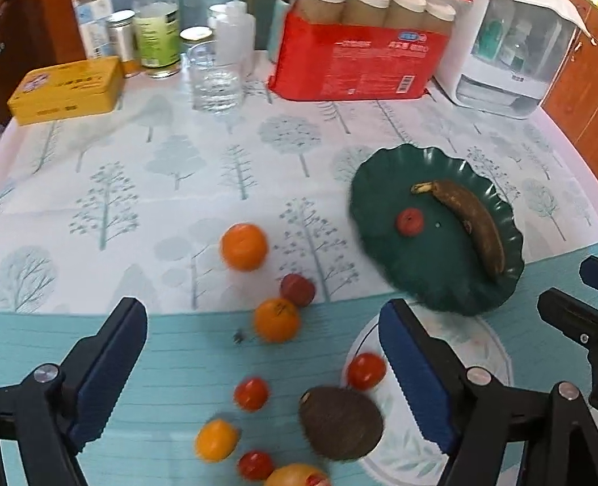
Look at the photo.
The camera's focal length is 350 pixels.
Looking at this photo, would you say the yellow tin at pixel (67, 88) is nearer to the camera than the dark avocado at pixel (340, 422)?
no

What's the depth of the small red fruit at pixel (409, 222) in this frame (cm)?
37.0 centimetres from the camera.

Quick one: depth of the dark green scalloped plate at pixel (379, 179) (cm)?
It's 41.7 centimetres away.

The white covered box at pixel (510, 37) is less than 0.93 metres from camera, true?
yes

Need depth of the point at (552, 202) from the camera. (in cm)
Around 48.5 centimetres.

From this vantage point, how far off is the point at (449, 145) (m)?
0.510 metres from the camera.

